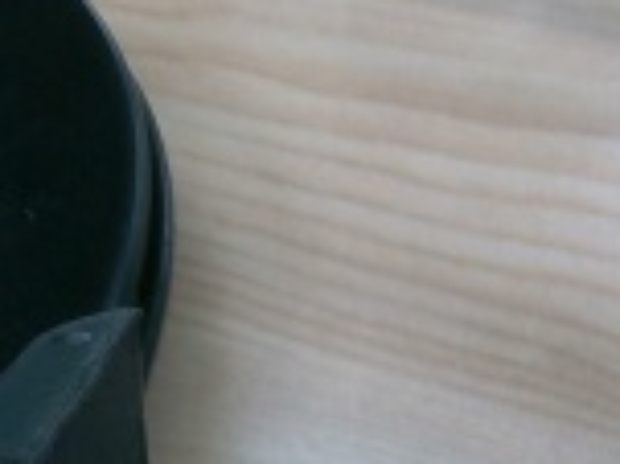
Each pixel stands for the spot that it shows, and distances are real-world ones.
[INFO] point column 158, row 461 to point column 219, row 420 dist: 12 millimetres.
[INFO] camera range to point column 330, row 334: 158 millimetres.
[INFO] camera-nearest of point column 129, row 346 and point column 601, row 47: Point column 129, row 346.
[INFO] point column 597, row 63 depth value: 199 millimetres.
